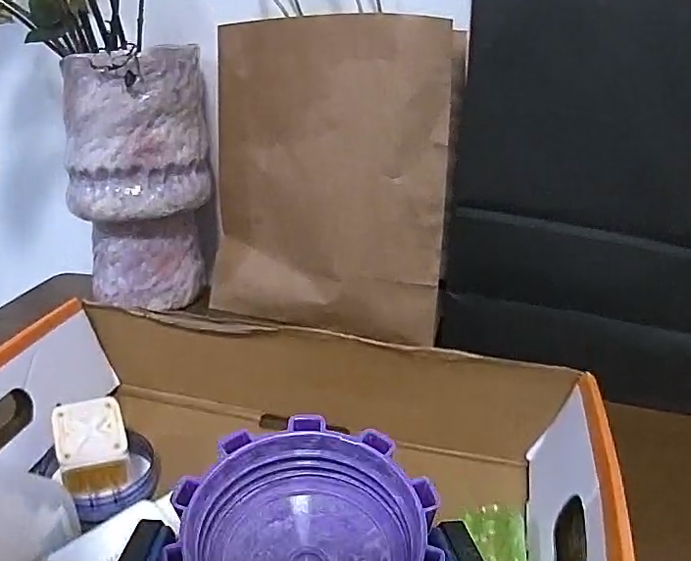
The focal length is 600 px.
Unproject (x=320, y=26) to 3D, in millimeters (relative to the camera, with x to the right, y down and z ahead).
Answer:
(-17, -205, 453)

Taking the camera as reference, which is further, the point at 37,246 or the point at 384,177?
the point at 37,246

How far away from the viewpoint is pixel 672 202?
0.373 m

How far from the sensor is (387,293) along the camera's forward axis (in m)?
0.483

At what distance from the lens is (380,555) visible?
0.107 m

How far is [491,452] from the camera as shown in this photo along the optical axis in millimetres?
342

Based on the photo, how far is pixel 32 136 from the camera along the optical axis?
24.07 inches

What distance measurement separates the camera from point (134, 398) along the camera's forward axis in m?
0.387

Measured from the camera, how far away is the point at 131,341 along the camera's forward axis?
1.244 feet

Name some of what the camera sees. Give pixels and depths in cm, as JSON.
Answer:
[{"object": "small tin", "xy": [106, 466], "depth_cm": 28.0}, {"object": "purple notched lid", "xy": [302, 559], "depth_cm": 10.8}]

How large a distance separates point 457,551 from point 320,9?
493 millimetres

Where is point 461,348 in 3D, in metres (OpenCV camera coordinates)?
(0.087, 0.049, 0.444)

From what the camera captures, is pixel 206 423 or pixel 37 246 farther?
pixel 37 246

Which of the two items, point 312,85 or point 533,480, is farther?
point 312,85

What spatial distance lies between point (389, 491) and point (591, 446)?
184 mm

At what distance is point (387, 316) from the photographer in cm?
48.6

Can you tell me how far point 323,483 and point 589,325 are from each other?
0.347m

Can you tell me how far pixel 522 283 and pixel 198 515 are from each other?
0.350 metres
